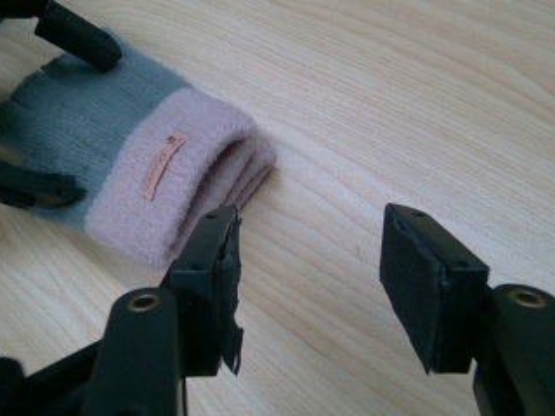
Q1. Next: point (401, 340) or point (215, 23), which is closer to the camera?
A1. Point (401, 340) is the nearer one.

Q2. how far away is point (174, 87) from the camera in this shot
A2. Approximately 213 mm.

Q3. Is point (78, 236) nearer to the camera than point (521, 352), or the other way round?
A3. Closer: point (521, 352)

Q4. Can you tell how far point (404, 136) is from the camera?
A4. It's roughly 196 mm from the lens.

